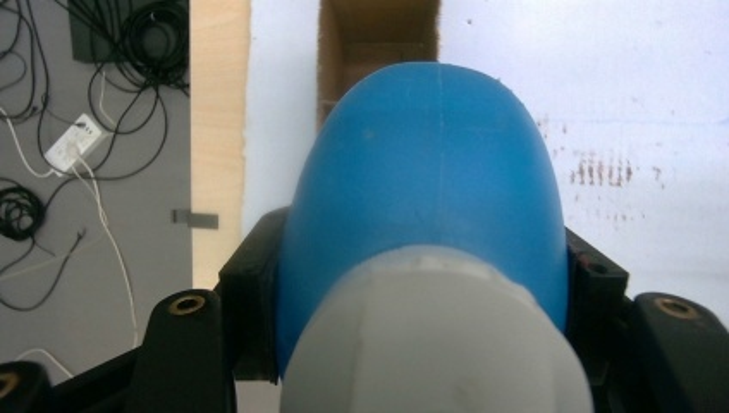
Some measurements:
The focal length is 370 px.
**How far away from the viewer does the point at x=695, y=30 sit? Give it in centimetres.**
Around 43.3 centimetres.

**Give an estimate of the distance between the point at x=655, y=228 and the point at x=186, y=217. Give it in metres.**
Roughly 0.629 metres.

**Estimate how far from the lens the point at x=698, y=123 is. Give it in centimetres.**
Its depth is about 44.3 centimetres.

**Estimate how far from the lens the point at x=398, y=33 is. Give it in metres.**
Depth: 0.427 metres.

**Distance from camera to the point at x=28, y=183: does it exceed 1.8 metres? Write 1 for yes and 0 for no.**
0

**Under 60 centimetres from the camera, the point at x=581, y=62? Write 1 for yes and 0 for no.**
1

